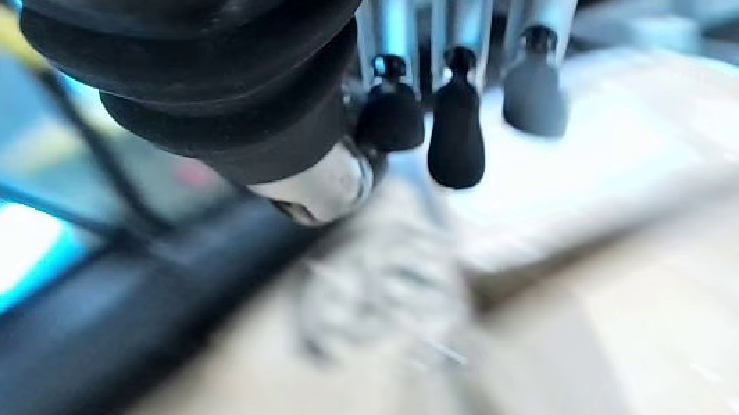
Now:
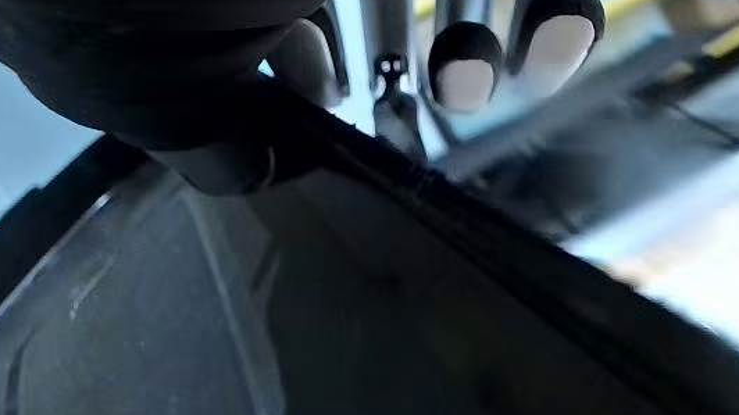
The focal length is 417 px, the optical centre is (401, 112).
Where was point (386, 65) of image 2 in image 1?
moved
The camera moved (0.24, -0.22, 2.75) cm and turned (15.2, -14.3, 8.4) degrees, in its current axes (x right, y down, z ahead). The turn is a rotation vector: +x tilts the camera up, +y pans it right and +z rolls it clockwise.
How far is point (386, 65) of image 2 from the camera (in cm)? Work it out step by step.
In image 1: it moved, so can't triangulate
Depth ≈ 12.0 cm
